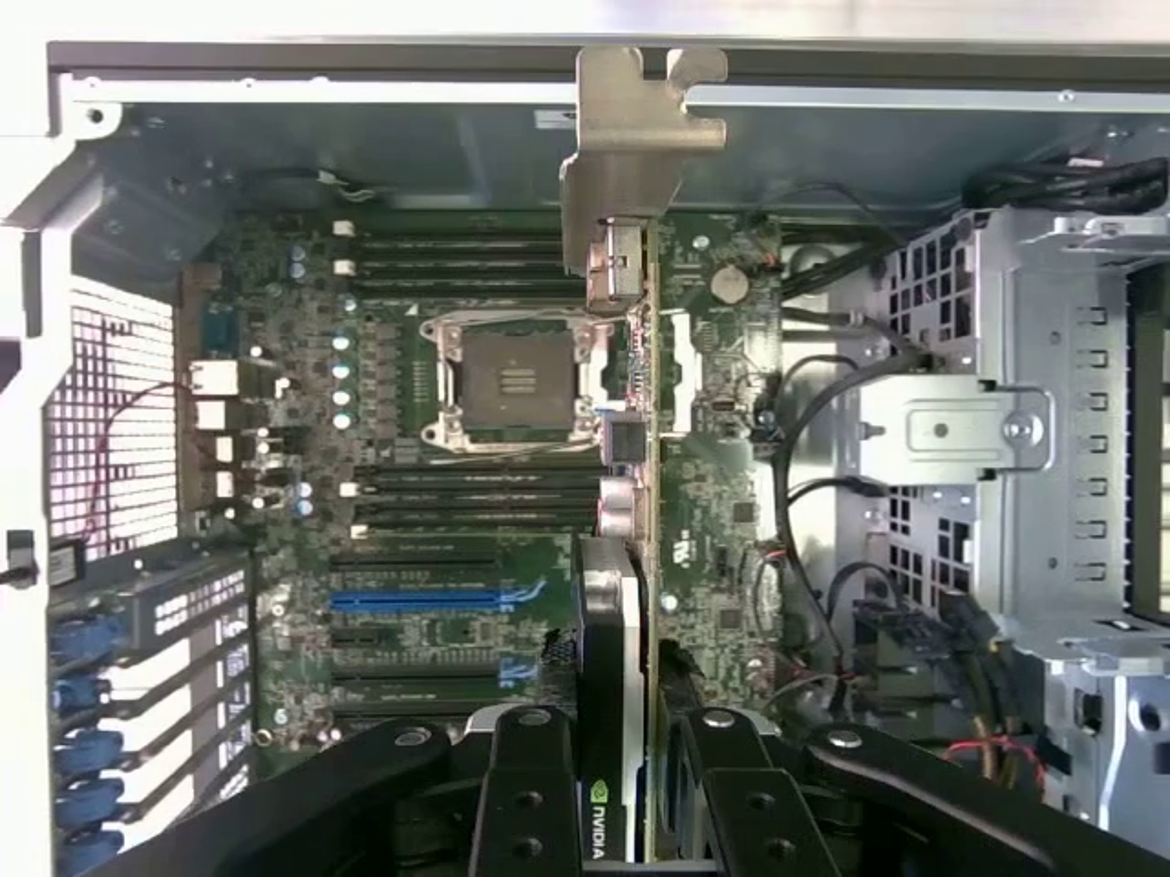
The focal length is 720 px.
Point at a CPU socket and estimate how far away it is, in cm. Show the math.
Pixel: (521, 384)
Edge pixels: (437, 381), (600, 381)
Apparent size = 600 − 437 = 163 px
Real size ≈ 8.6 cm
Depth = focal length × real size / apparent size = 720 × 8.6 / 163 = 38.0 cm
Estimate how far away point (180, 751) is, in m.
0.31
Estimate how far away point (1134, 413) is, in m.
0.32
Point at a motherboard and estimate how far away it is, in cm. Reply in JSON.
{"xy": [461, 419], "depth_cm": 38.4}
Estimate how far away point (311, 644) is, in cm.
38.6
